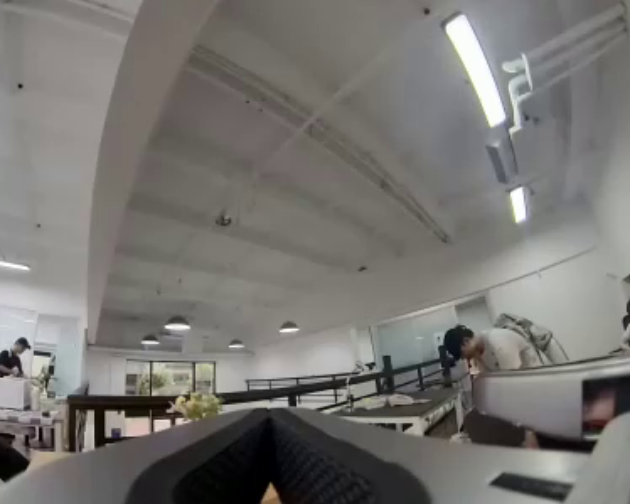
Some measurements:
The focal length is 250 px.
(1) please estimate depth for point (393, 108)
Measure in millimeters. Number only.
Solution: 2708
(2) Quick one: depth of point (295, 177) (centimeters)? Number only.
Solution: 353.1
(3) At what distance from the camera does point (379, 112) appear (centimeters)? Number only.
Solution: 271.5
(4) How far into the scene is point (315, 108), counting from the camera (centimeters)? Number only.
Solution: 248.9
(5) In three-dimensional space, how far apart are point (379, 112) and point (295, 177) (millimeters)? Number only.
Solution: 1369
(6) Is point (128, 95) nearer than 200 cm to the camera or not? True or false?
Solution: True.
